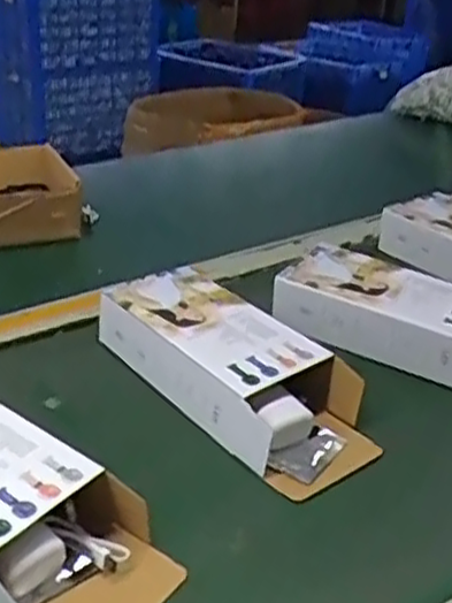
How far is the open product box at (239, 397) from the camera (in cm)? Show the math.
Opposite edges: (122, 282), (358, 469)
Real size ≈ 24.6 cm
Size in pixels = √((358 − 122)² + (469 − 282)²) = 301 px
Focal length ≈ 780 px
Depth = focal length × real size / size in pixels = 780 × 24.6 / 301 = 63.7 cm
